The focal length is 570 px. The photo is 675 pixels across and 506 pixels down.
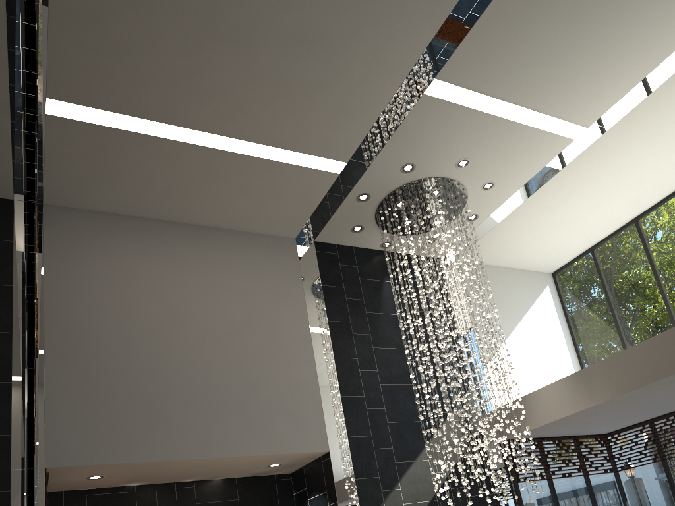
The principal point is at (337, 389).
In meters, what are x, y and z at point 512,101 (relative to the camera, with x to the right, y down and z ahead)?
(1.94, -3.19, 6.28)

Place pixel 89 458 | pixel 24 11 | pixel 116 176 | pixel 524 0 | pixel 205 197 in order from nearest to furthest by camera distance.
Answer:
pixel 24 11, pixel 524 0, pixel 89 458, pixel 116 176, pixel 205 197

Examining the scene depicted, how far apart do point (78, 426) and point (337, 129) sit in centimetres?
425

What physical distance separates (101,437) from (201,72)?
3747 mm

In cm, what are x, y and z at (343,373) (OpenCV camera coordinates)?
(9, -22, 772)

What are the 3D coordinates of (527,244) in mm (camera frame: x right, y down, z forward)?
(3136, -2407, 9406)

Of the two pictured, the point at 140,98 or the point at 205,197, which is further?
the point at 205,197

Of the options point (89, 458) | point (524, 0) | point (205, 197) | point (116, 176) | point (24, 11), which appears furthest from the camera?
point (205, 197)

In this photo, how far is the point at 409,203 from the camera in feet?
25.5

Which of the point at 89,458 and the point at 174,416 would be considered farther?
the point at 174,416

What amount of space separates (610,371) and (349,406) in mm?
3273

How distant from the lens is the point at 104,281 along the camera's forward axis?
6.64 m

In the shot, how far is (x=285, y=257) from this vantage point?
7950mm

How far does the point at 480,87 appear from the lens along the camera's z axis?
6.03 metres

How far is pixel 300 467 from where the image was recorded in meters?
7.96

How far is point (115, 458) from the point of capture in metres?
6.02

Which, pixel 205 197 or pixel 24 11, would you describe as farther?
pixel 205 197

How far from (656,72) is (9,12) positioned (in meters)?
6.35

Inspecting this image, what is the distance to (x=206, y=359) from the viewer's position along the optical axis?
6.88 m

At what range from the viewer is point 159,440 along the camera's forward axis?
6296 mm

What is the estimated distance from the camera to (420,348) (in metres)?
7.10

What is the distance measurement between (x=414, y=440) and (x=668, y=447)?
4.02 m

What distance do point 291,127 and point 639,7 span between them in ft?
11.6
